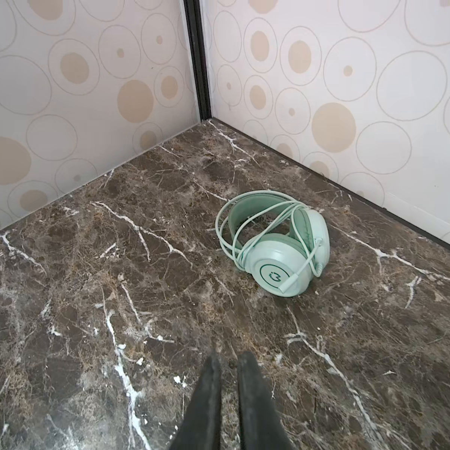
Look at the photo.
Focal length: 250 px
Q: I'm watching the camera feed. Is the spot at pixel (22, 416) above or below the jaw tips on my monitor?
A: below
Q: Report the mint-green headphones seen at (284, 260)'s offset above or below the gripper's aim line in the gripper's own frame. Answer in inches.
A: down 4.8
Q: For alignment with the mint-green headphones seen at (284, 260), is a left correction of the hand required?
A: no
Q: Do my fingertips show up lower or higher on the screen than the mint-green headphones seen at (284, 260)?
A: lower
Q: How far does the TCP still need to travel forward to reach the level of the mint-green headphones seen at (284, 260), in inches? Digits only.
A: 9.3
